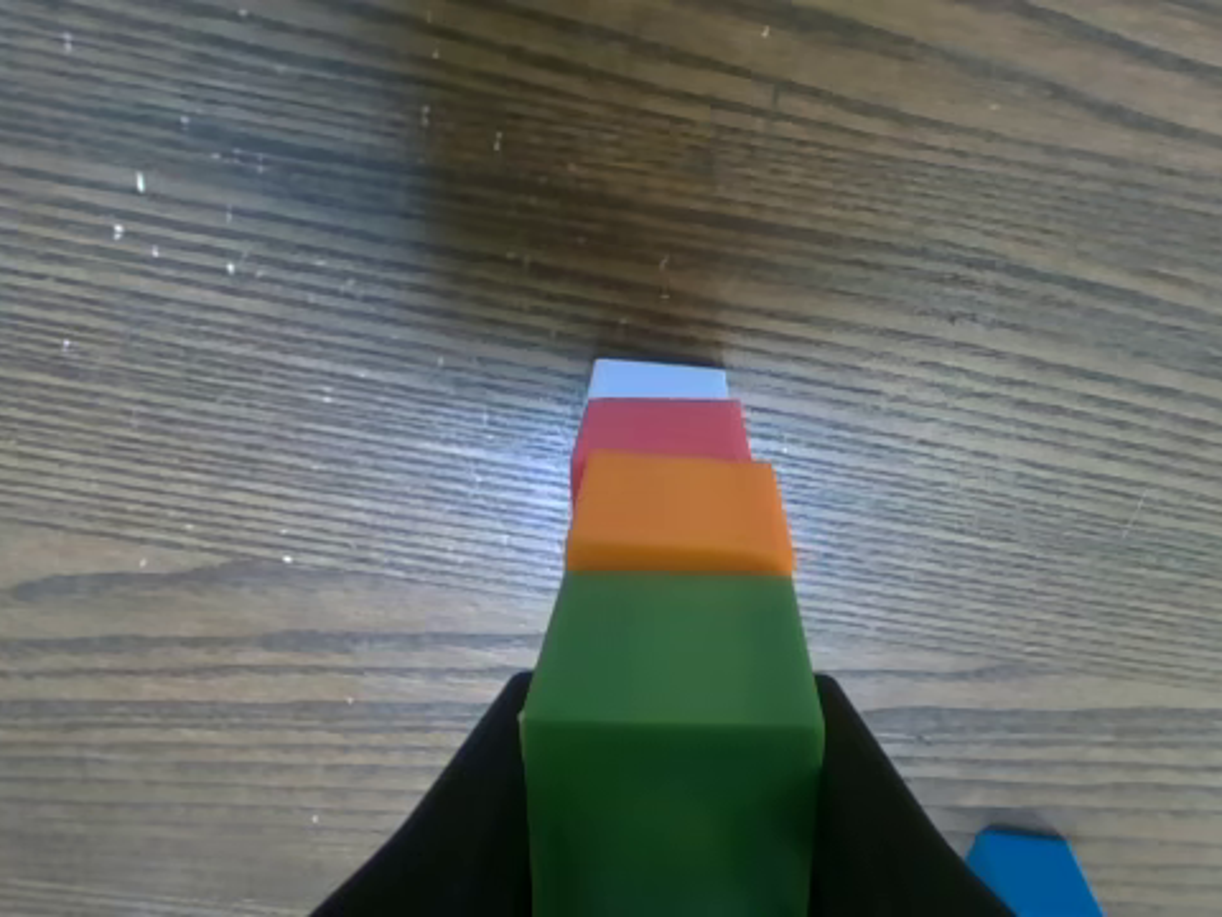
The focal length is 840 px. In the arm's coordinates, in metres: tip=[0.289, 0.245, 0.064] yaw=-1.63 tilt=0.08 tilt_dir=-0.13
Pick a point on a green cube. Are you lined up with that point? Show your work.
Green cube: at (670, 683)
Going straight down, the gripper lands at: (668, 723)
Error right in the picture ~ -0.001 m
Error up in the picture ~ 0.014 m
Picture right, in the arm's axes = (cos(yaw), sin(yaw)) = (cos(-1.63), sin(-1.63)) = (-0.059, -0.998)
Picture up, in the arm's axes = (-sin(yaw), cos(yaw)) = (0.998, -0.059)
Move = error right * picture right + error up * picture up = -0.001 * (-0.059, -0.998) + 0.014 * (0.998, -0.059) = (0.014, 0.000) m
Target = tip + move = (0.289, 0.245) + (0.014, 0.000) = (0.303, 0.245) m
Distance to move = sqrt(0.014**2 + 0.000**2) = 0.014 m
Lined up (within 0.02 m)? 0.014 < 0.02, so yes
